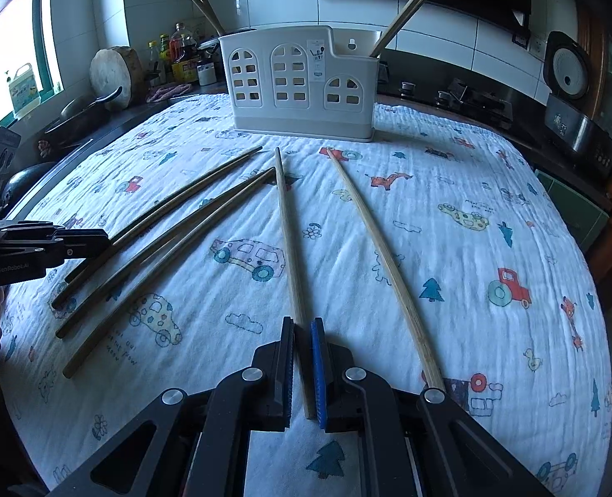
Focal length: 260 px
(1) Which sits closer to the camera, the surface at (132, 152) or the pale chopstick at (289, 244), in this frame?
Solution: the pale chopstick at (289, 244)
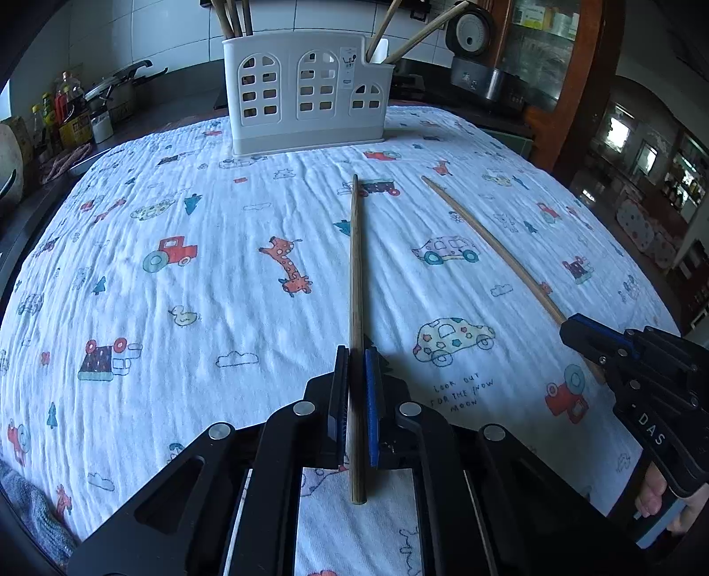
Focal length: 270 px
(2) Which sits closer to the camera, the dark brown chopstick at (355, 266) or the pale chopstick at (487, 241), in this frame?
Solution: the dark brown chopstick
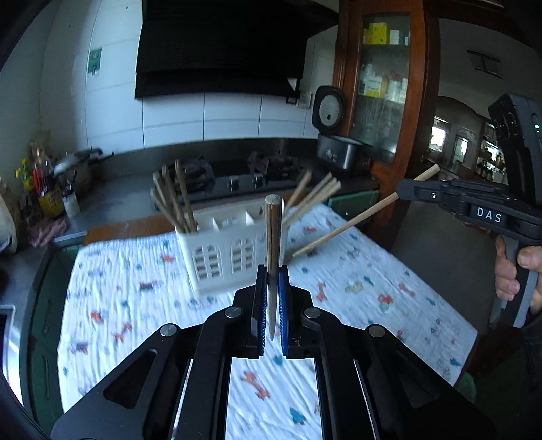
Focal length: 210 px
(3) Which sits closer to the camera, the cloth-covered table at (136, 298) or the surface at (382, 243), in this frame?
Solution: the cloth-covered table at (136, 298)
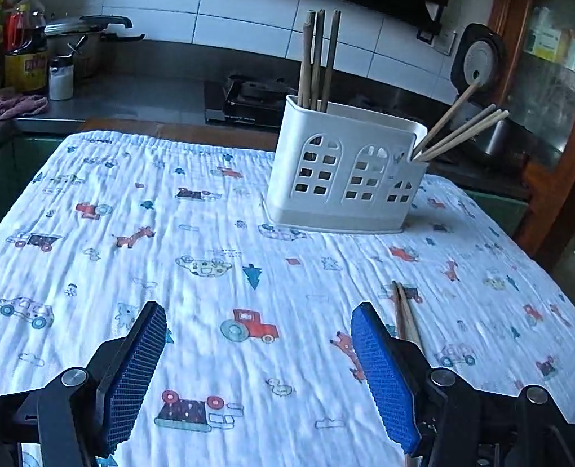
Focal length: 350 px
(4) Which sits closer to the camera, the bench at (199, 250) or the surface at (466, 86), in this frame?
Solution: the bench at (199, 250)
